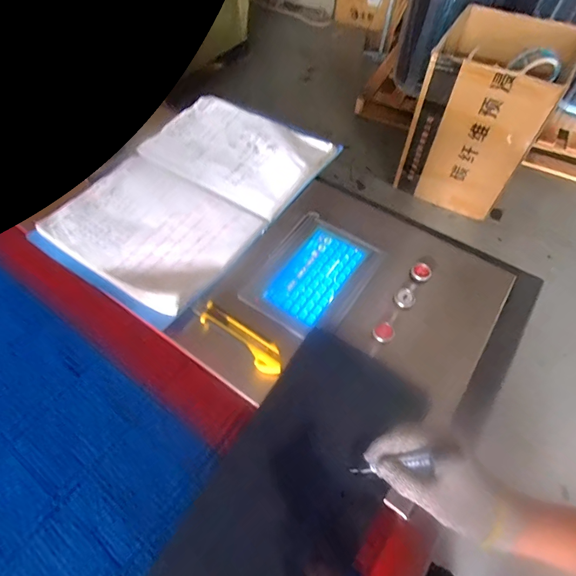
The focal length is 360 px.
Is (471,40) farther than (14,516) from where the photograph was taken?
Yes

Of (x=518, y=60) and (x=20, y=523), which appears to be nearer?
(x=20, y=523)

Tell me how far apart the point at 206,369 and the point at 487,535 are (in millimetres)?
338

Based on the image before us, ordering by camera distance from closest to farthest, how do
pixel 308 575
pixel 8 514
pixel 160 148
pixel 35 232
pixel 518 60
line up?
pixel 308 575, pixel 8 514, pixel 35 232, pixel 160 148, pixel 518 60

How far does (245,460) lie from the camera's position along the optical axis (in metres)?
0.41

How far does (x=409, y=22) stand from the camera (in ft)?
5.74

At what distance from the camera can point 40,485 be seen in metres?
0.40

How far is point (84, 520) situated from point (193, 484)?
11.9 centimetres

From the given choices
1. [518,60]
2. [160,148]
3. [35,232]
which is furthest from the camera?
[518,60]

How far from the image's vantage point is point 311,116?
8.457 feet

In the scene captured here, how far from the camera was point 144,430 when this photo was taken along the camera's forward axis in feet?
1.40

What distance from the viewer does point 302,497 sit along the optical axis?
390 millimetres

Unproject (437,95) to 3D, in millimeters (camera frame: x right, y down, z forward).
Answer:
(548, -705, 1308)

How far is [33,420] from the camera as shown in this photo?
17.58 inches

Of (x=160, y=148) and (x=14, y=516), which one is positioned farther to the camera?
(x=160, y=148)

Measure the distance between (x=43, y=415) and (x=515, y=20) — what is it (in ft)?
6.20

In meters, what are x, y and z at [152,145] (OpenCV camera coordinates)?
(-0.264, -0.277, 0.694)

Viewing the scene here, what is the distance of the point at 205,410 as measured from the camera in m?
0.44

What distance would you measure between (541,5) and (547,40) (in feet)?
1.14

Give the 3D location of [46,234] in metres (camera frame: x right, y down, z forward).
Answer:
(-0.398, -0.089, 0.587)

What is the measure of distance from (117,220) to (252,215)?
23.0cm

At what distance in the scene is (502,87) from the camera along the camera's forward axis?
1175mm

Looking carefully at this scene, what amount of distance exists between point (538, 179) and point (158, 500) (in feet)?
6.69
